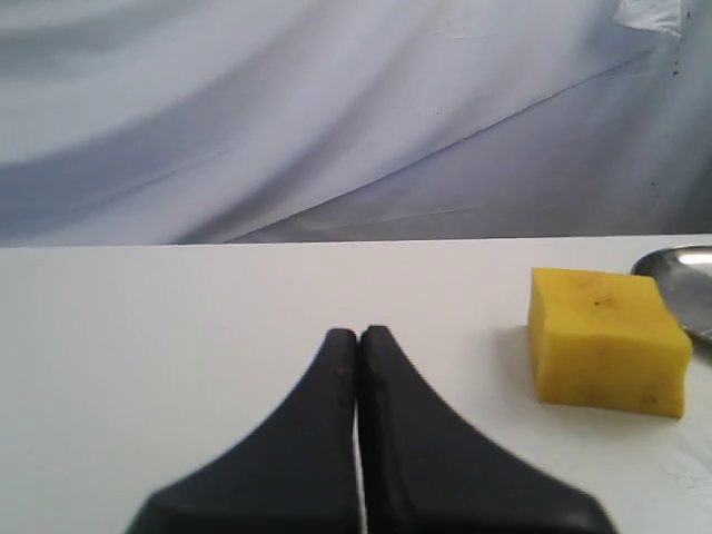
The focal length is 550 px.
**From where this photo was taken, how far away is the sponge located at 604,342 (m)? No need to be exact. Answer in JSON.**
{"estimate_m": 0.40}

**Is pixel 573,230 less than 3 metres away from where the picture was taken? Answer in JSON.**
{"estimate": true}

